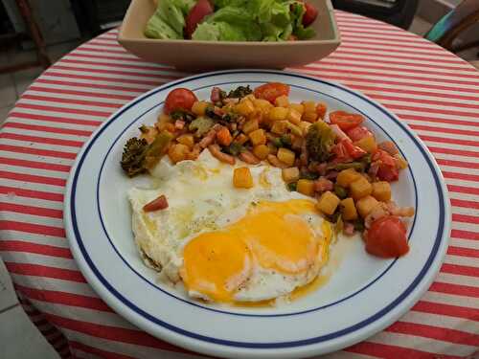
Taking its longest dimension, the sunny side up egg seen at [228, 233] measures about 13.8 centimetres.
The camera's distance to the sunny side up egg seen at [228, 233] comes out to 37.9 centimetres.
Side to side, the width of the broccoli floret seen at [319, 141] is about 2.2 centimetres.
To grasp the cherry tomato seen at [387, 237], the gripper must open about 2.7 centimetres.
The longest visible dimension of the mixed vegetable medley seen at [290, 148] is 21.2 centimetres.
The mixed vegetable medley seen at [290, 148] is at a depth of 45.2 centimetres.
